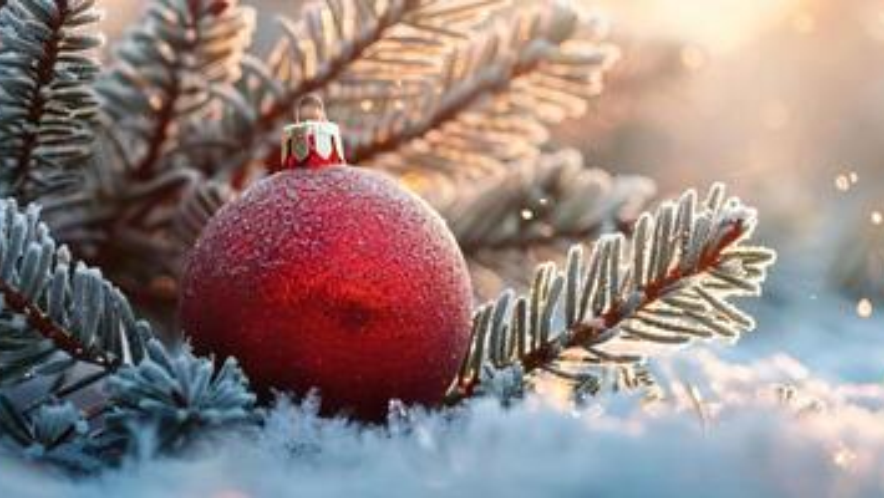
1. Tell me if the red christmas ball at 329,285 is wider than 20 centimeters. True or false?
false
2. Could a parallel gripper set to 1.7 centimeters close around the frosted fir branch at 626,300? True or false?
false
